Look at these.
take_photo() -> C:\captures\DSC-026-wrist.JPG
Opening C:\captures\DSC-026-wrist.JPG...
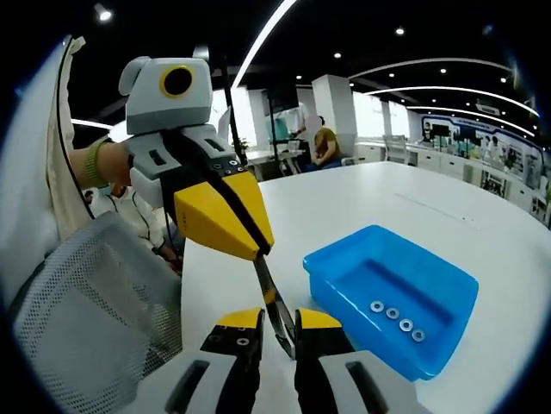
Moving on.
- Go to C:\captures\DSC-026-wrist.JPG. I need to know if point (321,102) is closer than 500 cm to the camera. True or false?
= True
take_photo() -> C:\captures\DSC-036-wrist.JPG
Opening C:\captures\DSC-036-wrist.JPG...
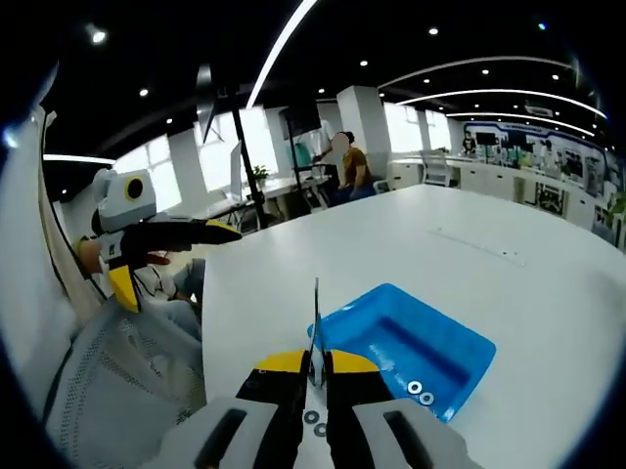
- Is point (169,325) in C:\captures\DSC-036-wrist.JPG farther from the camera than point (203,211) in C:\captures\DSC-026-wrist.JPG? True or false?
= True
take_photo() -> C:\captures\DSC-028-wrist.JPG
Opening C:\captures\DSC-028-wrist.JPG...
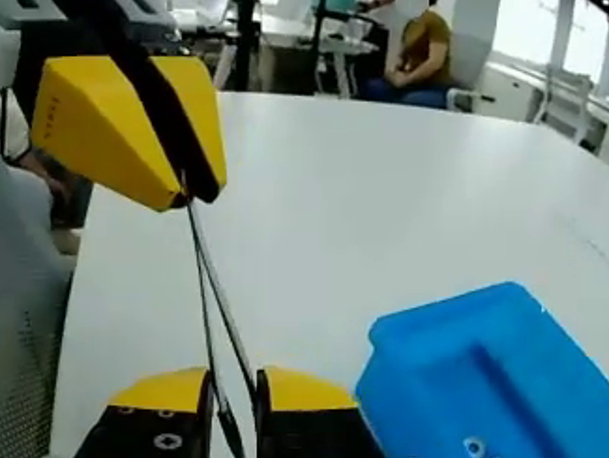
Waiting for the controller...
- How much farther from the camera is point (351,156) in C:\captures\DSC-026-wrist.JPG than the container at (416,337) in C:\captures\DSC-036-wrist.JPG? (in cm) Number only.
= 197
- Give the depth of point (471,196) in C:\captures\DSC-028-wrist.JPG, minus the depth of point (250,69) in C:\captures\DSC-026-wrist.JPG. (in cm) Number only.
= -235
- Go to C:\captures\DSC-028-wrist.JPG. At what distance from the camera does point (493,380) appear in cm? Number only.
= 22
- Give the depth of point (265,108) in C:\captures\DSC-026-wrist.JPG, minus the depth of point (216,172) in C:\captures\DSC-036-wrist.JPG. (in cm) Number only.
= -189
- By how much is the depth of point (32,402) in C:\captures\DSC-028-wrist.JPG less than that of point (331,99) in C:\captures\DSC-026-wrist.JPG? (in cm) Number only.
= 301
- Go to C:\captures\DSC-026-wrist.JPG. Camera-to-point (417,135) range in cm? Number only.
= 469
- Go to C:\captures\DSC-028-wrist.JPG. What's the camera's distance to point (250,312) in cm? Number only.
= 25
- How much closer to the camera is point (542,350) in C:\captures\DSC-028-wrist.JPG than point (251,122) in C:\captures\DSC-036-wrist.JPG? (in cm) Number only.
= 345
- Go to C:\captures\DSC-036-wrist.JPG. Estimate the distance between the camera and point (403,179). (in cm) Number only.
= 298
